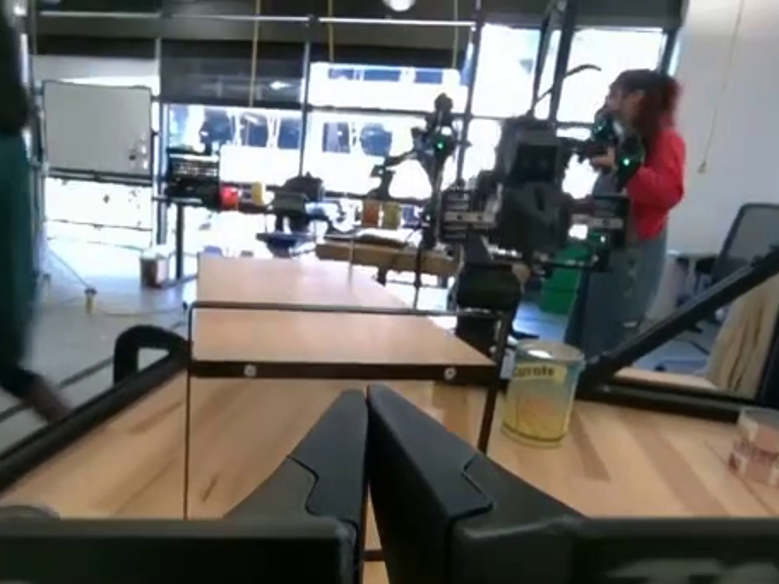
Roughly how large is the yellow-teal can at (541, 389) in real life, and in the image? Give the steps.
Actual size ≈ 11.2 cm
Edges: (529, 444), (553, 342)
Size in the image = √((553 - 529)² + (444 - 342)²) = 105 px
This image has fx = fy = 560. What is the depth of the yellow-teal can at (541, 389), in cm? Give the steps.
Depth = focal length · actual size / size in the image = 560 · 11.2 / 105 = 59.7 cm
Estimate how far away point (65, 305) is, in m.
4.01
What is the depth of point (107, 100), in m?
4.17
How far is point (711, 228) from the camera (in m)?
3.58
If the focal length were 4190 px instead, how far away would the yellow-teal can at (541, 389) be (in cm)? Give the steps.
Depth = focal length · actual size / size in the image = 4190 · 11.2 / 105 = 446.9 cm
